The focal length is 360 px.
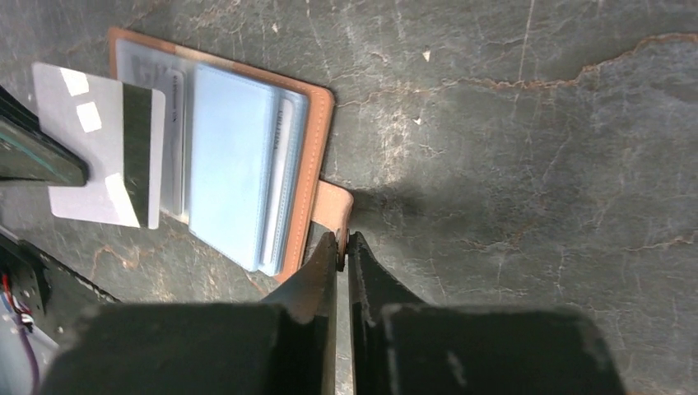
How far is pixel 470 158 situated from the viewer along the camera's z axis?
0.434ft

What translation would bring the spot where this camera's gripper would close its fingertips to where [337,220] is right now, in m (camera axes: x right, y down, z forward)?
(-0.003, -0.006, 0.018)

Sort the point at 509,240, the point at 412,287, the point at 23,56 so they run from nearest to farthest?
the point at 509,240, the point at 412,287, the point at 23,56

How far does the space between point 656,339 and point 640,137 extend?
68 millimetres

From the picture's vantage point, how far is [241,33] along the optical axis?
169 mm

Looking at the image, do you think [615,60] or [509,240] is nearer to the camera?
[615,60]

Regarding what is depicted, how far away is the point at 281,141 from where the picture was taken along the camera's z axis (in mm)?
159

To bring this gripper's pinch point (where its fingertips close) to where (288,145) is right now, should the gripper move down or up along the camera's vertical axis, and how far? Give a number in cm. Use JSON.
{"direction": "up", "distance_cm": 4.1}

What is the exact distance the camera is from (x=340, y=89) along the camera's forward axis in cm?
15.1

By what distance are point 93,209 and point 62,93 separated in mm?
63

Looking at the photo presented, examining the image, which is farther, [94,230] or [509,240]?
[94,230]

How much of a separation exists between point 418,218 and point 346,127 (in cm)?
5.0

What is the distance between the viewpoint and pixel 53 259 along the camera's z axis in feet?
1.20

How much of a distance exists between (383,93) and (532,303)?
0.326 feet

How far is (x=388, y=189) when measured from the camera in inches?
6.00

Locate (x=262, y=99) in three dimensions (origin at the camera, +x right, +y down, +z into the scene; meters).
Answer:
(-0.037, -0.044, 0.156)

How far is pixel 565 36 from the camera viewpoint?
0.11 m

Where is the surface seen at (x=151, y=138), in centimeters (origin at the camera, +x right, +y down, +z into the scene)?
(-10.0, -3.1, 18.1)

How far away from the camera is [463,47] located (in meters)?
0.12

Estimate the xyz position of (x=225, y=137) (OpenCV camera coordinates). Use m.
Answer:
(-0.059, -0.030, 0.172)

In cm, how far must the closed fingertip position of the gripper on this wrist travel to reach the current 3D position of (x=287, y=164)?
4.3

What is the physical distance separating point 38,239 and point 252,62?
14.00 inches

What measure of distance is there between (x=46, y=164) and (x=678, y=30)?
9.94 inches

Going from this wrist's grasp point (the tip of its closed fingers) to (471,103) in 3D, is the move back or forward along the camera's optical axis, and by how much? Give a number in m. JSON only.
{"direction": "back", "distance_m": 0.022}

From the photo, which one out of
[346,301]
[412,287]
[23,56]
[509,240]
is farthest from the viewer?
[23,56]

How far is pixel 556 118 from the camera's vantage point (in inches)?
4.55

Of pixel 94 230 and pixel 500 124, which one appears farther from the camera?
pixel 94 230
